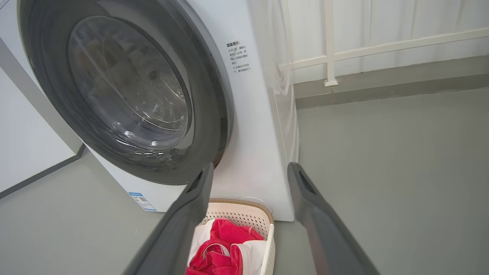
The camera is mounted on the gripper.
<question>Width across the warning sticker at x=237, y=49, please. Reply in plain English.</question>
<answer>Maybe 33 mm.</answer>
<question>Is the warning sticker at x=237, y=49 or the white railing the nearer one? Reply in plain English.</question>
<answer>It's the warning sticker.</answer>
